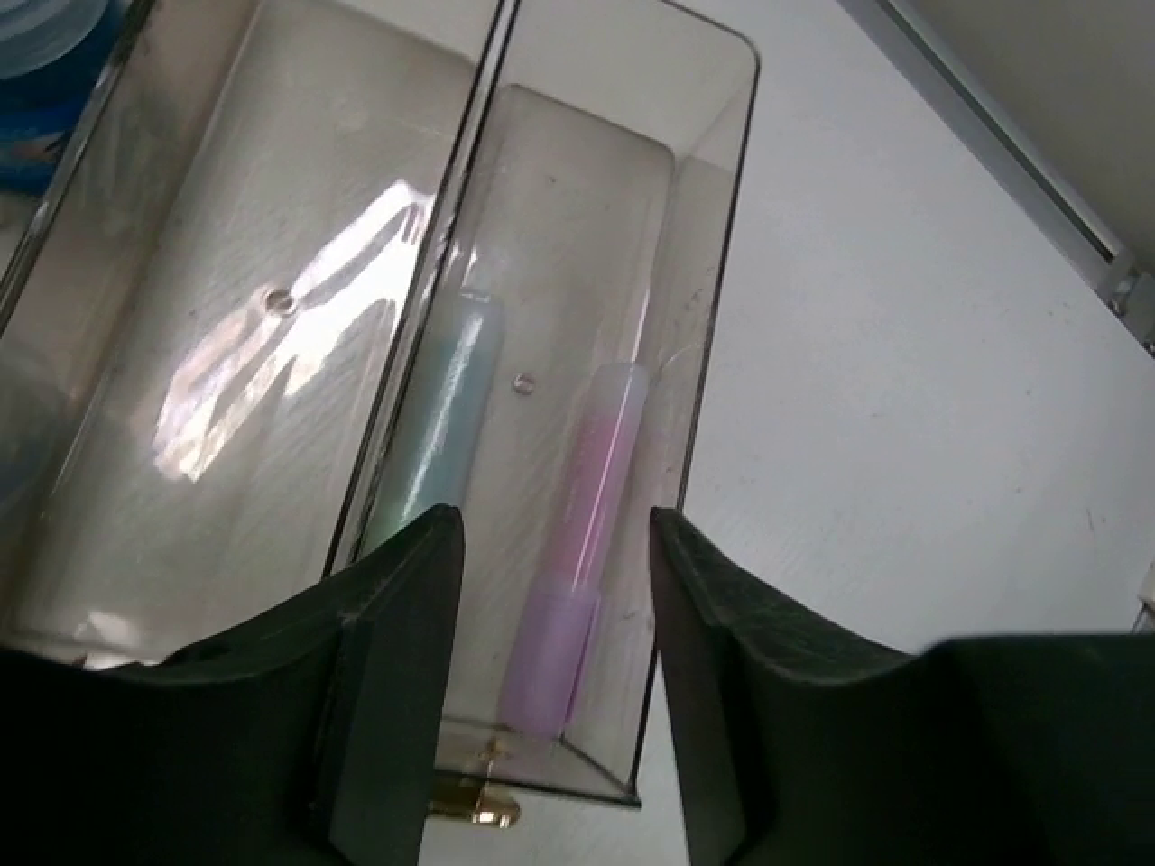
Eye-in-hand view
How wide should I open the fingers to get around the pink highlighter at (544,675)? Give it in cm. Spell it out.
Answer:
Two centimetres
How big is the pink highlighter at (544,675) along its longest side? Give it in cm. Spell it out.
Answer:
Thirteen centimetres
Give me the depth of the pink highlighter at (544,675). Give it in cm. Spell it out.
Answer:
Twenty-one centimetres
